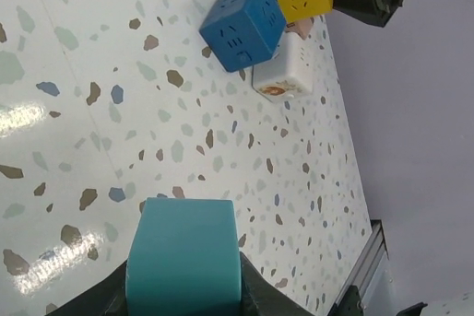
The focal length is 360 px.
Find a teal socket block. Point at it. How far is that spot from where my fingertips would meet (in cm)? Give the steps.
Where the fingertips would meet: pixel (190, 255), depth ≈ 14.8 cm
Teal socket block: pixel (184, 239), depth ≈ 10.6 cm
Forward = object depth − fingertip depth = 10.6 − 14.8 = -4.2 cm
Right of the fingertips ≈ 0.1 cm
Down from the fingertips ≈ -1.2 cm
Straight-line distance = √(forward² + right² + down²) = √((-4.2)² + 0.1² + (-1.2)²) = 4.4 cm
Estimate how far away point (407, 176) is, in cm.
68.7
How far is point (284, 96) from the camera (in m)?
0.45
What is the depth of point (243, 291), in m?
0.10
